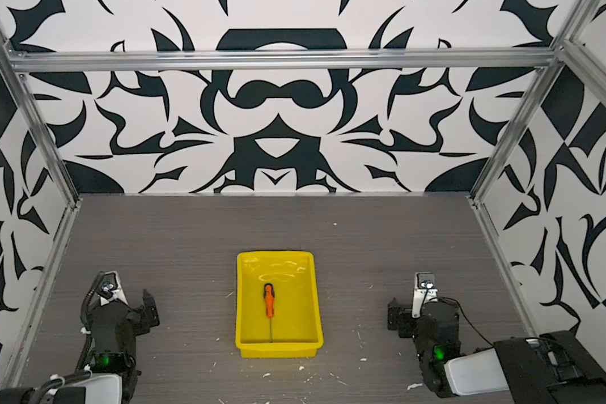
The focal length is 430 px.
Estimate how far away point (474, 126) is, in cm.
111.8
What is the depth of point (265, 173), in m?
1.226
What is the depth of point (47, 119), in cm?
108.4
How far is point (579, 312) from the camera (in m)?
0.899
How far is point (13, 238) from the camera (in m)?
1.006
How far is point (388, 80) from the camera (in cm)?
100.5
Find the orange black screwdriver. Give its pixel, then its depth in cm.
(268, 290), 100.5 cm
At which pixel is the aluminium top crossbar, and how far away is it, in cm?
(121, 60), 95.6 cm
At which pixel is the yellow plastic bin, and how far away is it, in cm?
(296, 333), 96.7 cm
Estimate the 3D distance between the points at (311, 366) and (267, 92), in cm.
64.0
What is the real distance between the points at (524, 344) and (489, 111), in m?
0.749
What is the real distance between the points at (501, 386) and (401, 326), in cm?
31.0
